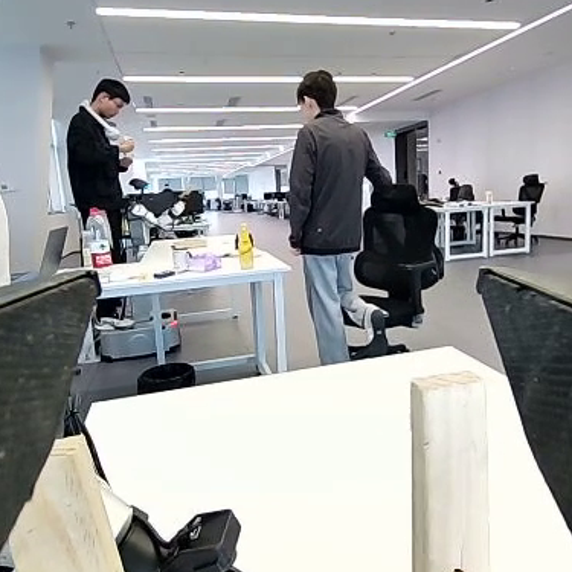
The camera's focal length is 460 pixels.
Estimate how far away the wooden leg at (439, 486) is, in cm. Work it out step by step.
True size: about 3.7 cm
Edges: (412, 487), (486, 486)
Apparent size = sqrt((486 - 412)^2 + (487 - 486)^2) = 74 px
Depth = focal length * true size / apparent size = 460 * 3.7 / 74 = 23.0 cm
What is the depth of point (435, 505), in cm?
22.5
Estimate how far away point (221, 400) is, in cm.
78.4
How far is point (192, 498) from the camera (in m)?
0.54
